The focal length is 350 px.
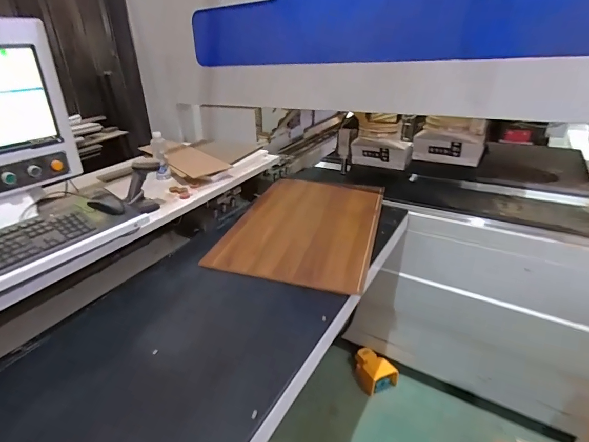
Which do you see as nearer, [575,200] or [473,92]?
[473,92]

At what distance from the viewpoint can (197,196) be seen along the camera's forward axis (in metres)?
1.241

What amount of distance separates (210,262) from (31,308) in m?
0.634

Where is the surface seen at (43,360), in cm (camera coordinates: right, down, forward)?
(-59.6, 33.0, 77.0)

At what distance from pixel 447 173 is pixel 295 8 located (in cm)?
101.5

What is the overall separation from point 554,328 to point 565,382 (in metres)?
0.211

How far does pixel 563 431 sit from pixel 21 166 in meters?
2.109

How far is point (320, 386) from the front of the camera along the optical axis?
5.681 feet

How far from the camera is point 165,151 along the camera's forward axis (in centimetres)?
135.4

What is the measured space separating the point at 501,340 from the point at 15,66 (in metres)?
1.993

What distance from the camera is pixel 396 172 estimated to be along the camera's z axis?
5.482ft

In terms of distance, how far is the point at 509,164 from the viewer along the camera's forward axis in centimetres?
189.9

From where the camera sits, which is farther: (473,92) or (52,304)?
(473,92)

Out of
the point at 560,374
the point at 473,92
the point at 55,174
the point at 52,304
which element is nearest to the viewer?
the point at 55,174

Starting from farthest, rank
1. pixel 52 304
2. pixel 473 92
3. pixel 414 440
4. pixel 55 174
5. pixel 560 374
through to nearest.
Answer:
pixel 414 440, pixel 560 374, pixel 473 92, pixel 52 304, pixel 55 174

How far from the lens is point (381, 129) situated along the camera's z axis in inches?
59.01

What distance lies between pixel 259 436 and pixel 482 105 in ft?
4.279

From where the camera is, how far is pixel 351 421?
166.3 centimetres

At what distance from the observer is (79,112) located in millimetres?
2158

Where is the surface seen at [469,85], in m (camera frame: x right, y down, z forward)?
(0.613, -0.480, 1.326)

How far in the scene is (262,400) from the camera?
0.696m

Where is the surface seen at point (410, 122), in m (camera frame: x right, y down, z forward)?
(0.503, -0.436, 1.617)

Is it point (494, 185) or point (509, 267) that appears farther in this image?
point (494, 185)
